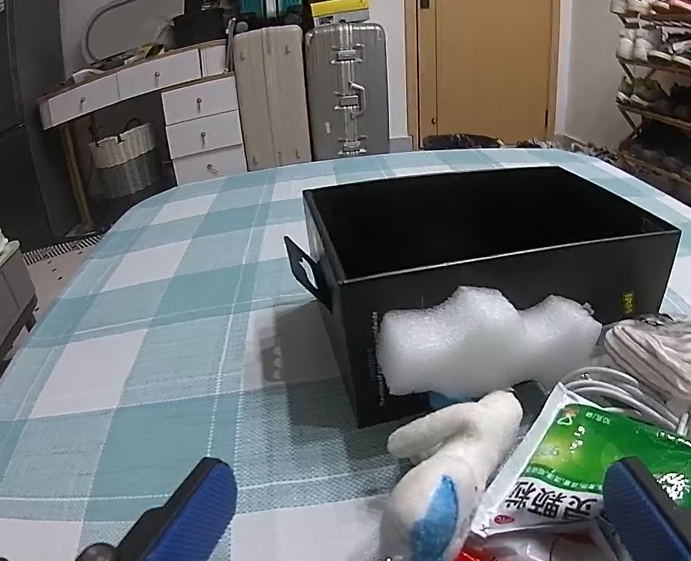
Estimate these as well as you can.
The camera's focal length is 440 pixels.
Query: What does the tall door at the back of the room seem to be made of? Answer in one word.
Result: Wood
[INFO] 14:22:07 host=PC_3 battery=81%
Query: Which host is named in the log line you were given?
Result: The host is PC_3
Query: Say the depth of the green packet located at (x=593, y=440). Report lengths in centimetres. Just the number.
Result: 12.1
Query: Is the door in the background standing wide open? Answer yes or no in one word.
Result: No
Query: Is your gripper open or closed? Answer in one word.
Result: Open
